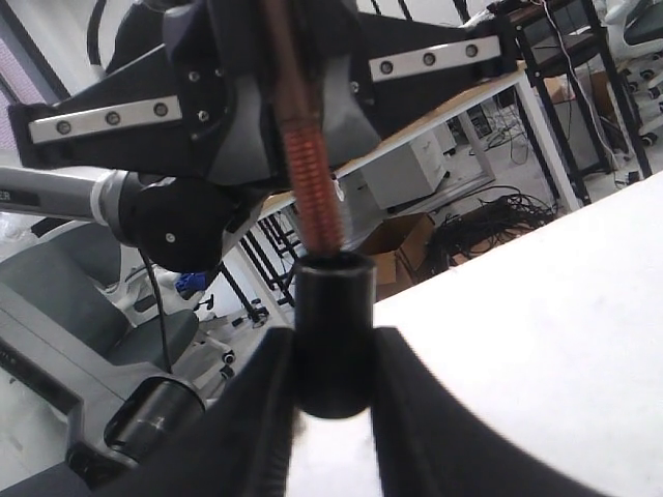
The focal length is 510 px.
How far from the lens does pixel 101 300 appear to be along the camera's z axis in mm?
2449

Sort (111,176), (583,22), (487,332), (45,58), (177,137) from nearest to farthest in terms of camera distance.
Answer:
(177,137), (111,176), (487,332), (583,22), (45,58)

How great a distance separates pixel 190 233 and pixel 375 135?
5.12 inches

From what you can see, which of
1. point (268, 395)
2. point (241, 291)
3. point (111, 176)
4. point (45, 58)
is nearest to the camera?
point (268, 395)

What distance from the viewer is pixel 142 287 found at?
2469mm

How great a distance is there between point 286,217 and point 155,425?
3003 mm

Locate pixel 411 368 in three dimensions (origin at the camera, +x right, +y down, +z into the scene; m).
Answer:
(0.015, 0.027, 0.096)

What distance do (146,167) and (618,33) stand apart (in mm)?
2521

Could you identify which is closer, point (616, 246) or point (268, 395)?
point (268, 395)

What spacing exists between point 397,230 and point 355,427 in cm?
191.4

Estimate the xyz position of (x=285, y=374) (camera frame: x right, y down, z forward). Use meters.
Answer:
(-0.009, 0.028, 0.097)

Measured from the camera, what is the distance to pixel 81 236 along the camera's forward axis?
2.418 m

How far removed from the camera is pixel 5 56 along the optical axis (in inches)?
158.39

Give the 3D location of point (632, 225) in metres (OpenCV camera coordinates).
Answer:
(0.343, 0.000, 0.585)

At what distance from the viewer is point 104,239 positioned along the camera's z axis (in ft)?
7.917

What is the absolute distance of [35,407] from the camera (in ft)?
6.583

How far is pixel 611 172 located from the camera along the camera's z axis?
230.9cm

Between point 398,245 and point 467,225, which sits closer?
point 467,225

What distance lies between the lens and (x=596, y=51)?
1.959 meters

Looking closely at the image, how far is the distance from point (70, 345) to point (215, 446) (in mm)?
423

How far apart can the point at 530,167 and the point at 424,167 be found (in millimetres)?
635

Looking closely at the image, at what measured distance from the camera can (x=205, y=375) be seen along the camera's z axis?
255.0 cm

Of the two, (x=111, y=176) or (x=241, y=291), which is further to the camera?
(x=241, y=291)
